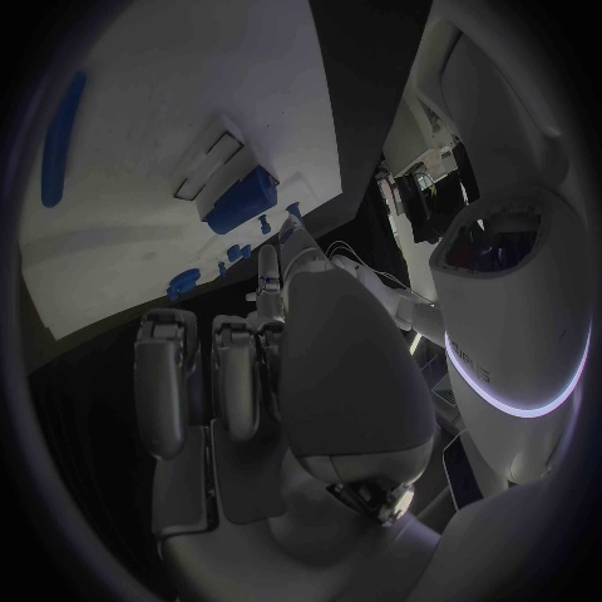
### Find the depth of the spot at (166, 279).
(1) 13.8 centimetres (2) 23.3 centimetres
(2)

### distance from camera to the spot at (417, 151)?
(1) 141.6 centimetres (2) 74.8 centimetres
(2)

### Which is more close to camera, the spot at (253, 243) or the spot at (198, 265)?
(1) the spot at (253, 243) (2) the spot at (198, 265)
(2)

